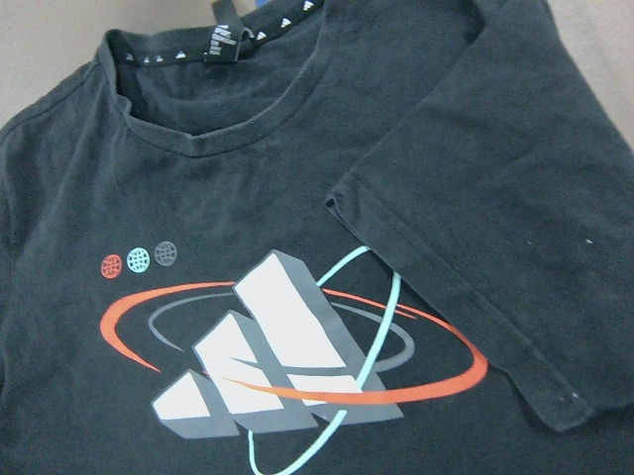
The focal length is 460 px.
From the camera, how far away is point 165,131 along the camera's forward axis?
1.069 feet

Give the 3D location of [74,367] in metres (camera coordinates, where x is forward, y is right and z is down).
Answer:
(0.335, -0.178, 0.097)

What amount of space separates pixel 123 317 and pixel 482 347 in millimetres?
244

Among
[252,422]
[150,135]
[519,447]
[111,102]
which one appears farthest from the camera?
[111,102]

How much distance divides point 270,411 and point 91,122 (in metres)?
0.256

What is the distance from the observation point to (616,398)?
0.221 meters

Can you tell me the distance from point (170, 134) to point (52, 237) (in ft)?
0.425

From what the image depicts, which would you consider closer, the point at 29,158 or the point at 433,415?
the point at 433,415

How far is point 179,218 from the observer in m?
0.326

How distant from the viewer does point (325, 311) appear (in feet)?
0.944

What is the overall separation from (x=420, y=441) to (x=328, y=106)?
21.4cm

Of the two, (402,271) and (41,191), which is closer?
(402,271)

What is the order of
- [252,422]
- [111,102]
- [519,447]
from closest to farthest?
[519,447]
[252,422]
[111,102]

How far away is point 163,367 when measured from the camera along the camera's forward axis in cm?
31.6

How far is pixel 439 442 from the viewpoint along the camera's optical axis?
259mm

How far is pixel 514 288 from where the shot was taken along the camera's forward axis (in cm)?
24.9

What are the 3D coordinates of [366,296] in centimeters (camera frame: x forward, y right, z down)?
(28.2, 2.9, 3.7)

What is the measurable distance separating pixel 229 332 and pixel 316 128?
0.148 meters

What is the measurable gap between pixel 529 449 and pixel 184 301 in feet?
0.751

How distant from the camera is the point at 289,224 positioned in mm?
301

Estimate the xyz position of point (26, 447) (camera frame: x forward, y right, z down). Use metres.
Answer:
(0.338, -0.217, 0.158)

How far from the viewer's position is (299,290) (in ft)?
0.966

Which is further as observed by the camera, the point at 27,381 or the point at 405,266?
the point at 27,381
